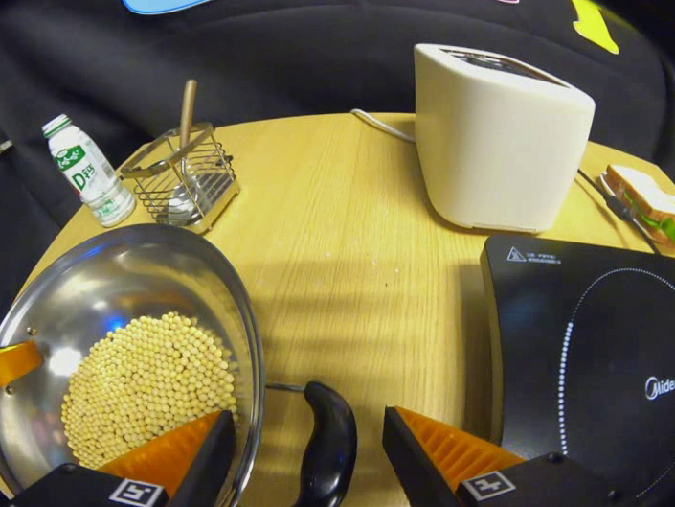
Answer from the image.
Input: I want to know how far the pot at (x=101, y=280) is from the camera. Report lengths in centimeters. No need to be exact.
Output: It's about 20 cm away.
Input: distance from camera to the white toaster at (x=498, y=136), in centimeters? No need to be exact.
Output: The depth is 19 cm.
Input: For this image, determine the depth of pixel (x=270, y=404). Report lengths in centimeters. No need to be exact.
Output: The camera is 18 cm from pixel (x=270, y=404).
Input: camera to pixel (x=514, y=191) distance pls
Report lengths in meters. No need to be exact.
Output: The depth is 0.22 m.
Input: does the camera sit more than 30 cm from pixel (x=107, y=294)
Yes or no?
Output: no
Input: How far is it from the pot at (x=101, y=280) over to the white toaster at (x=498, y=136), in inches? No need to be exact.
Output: About 13 in, straight-line.
